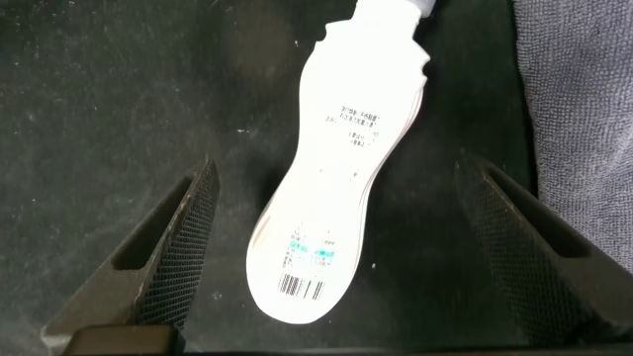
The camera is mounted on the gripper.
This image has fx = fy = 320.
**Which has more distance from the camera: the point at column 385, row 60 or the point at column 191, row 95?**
the point at column 191, row 95

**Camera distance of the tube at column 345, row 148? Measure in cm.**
around 11.3 cm

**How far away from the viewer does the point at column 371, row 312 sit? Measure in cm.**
around 17.8 cm

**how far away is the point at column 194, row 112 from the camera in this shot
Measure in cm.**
around 14.2 cm

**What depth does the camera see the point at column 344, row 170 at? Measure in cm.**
around 11.6 cm

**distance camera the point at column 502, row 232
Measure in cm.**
around 9.0 cm

